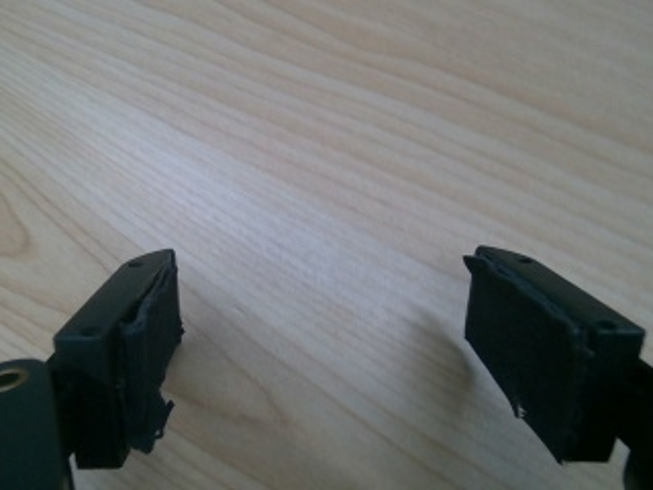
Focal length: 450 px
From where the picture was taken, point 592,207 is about 5 in away.
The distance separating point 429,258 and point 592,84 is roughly 4 in.
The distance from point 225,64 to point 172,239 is 3 in.
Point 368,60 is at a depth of 6 in.
